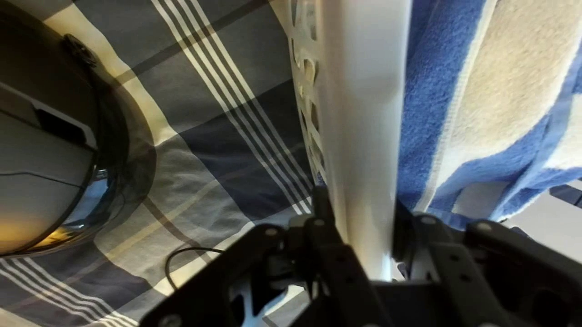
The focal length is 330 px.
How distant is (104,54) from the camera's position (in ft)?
1.067

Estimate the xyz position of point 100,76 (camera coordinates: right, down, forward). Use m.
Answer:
(-0.183, -0.085, 0.317)

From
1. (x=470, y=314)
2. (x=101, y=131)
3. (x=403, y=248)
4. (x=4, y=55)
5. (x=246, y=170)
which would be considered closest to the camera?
(x=470, y=314)

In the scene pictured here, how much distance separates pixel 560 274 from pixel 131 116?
0.362 metres

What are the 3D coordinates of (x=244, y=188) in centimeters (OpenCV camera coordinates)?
(-5.9, 2.7, 40.4)

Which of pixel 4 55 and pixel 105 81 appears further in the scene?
pixel 105 81

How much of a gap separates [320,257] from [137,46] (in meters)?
0.316

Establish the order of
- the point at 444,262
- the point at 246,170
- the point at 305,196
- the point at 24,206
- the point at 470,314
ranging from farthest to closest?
1. the point at 305,196
2. the point at 246,170
3. the point at 24,206
4. the point at 444,262
5. the point at 470,314

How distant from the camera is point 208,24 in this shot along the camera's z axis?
0.332 m

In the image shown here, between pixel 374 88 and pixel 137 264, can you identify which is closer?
pixel 374 88

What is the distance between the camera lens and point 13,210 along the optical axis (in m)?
0.247

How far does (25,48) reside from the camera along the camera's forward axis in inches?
9.59

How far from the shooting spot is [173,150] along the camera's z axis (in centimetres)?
36.8

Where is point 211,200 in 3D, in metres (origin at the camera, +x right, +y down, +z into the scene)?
(-0.097, 0.042, 0.399)

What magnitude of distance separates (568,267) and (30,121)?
303mm

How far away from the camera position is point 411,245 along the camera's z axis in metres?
0.126

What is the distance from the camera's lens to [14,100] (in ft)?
0.736

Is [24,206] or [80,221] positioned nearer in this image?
[24,206]

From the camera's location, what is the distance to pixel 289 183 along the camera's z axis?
1.363 feet

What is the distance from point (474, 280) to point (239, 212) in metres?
0.349

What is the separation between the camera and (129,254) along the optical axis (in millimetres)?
394

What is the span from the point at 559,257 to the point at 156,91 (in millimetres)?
347

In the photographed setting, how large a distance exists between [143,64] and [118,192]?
0.427 feet
